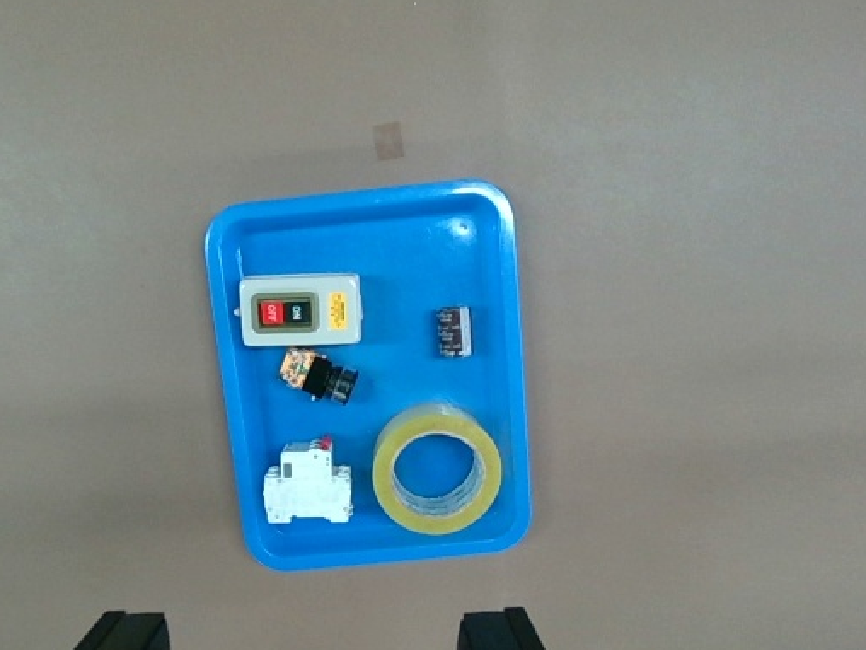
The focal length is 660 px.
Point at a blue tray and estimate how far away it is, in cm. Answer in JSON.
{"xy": [428, 248], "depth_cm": 58.2}
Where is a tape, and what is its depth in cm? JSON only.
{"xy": [450, 512], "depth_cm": 58.4}
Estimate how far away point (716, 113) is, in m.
0.559
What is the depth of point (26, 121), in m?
0.568
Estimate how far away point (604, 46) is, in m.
0.551
